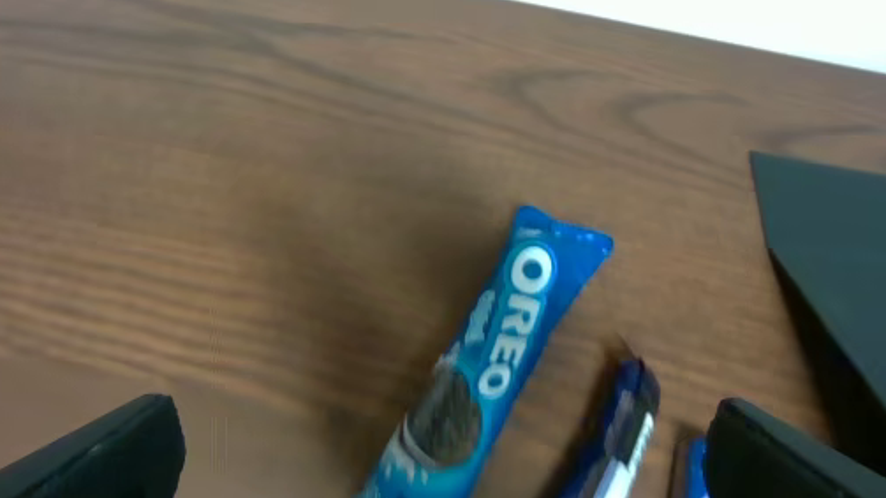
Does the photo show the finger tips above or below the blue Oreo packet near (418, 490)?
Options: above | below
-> above
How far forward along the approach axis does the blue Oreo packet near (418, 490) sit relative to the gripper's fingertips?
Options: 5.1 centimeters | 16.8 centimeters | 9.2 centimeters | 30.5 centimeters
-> 9.2 centimeters
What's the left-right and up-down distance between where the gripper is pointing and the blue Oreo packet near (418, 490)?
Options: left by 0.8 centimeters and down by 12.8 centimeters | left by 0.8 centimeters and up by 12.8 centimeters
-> left by 0.8 centimeters and down by 12.8 centimeters
